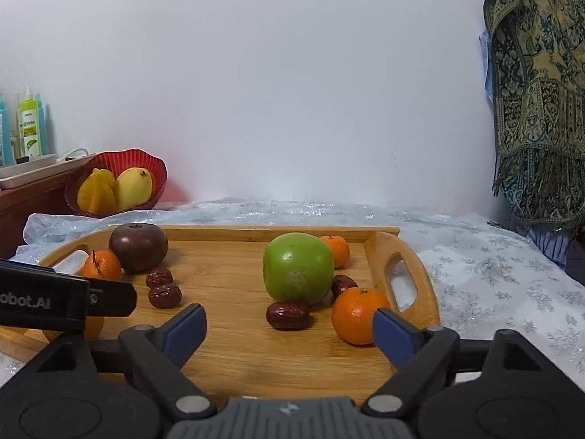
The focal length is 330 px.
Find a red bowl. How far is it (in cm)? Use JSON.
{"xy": [118, 158], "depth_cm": 66.9}
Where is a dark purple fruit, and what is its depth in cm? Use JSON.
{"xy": [140, 246], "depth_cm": 30.5}
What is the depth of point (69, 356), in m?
0.074
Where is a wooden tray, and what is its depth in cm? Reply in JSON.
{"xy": [214, 264], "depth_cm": 33.8}
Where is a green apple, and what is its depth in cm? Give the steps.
Pixel: (298, 262)
Edges: (262, 265), (333, 270)
Size in the image = √((333 - 262)² + (270 - 265)²) = 71 px
Actual size ≈ 5.4 cm
Depth = focal length × actual size / size in the image = 330 × 5.4 / 71 = 25.1 cm
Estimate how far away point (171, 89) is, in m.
0.657
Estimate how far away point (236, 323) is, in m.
0.243
